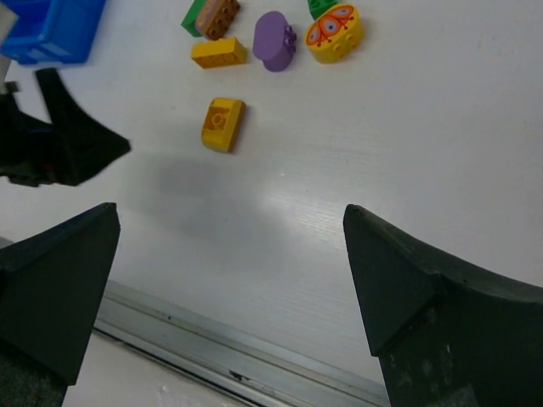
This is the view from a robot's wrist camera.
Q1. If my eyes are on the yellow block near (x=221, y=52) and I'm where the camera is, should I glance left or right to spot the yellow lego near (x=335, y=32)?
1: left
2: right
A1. 2

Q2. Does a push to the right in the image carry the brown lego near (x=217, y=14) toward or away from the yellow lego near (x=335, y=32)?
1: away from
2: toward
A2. 2

